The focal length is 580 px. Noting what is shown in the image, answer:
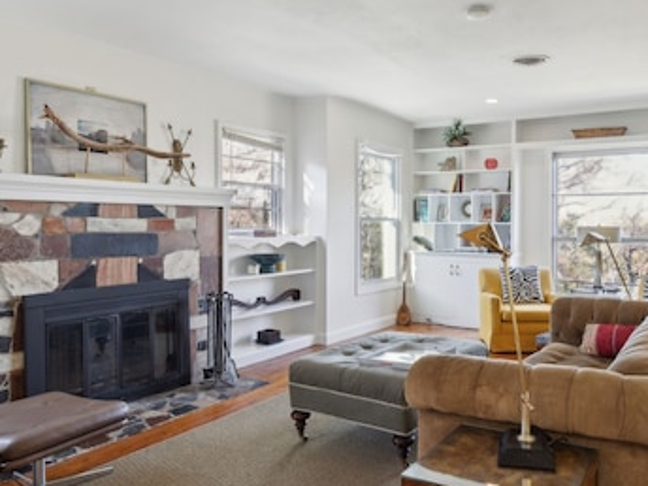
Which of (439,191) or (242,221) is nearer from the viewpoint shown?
(242,221)

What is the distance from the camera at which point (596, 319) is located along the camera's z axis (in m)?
3.58

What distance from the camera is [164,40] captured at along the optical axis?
162 inches

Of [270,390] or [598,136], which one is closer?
[270,390]

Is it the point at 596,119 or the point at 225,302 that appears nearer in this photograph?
the point at 225,302

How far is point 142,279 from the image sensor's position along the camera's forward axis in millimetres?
4337

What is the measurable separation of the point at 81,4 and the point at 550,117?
484cm

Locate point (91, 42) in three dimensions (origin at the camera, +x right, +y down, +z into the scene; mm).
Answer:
(-1586, -1396, 4208)

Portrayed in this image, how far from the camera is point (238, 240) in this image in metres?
5.16

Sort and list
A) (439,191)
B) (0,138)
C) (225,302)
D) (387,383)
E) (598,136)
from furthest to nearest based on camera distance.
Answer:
(439,191)
(598,136)
(225,302)
(0,138)
(387,383)

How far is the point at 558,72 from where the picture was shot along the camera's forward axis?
14.9 ft

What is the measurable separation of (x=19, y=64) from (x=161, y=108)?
102 cm

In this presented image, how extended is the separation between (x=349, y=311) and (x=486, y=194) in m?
2.17

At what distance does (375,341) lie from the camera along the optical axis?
151 inches

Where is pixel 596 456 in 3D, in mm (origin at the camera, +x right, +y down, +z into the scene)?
(854, 668, 1739)

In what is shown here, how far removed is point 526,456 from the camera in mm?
1668

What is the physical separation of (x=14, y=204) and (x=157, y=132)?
4.16 feet

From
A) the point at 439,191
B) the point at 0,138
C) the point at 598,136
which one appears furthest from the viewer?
the point at 439,191

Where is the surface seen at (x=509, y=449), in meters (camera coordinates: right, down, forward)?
(0.56, 0.62, 1.70)

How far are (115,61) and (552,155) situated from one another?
4524 millimetres

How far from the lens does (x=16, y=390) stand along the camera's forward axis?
3.71m

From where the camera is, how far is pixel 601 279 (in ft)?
19.7

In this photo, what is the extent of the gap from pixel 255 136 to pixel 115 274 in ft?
6.33
